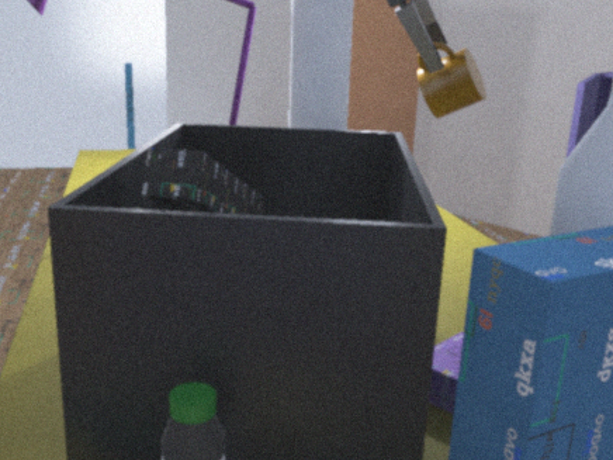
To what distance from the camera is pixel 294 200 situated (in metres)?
0.831

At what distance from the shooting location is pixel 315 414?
0.490 metres

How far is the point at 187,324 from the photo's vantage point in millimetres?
475

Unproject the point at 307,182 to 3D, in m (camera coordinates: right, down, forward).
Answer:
(0.001, -0.056, 0.824)

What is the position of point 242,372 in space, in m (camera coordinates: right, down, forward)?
(-0.044, 0.099, 0.484)

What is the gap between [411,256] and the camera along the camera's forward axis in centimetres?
45.3

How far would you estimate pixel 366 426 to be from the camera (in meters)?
0.491

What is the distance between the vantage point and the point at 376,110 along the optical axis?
2.468 meters

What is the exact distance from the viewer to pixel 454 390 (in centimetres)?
63.9

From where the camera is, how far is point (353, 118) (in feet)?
8.063

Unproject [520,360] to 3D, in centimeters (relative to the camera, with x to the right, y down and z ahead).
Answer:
(12.7, 7.7, 41.6)

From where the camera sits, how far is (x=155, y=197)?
546 millimetres
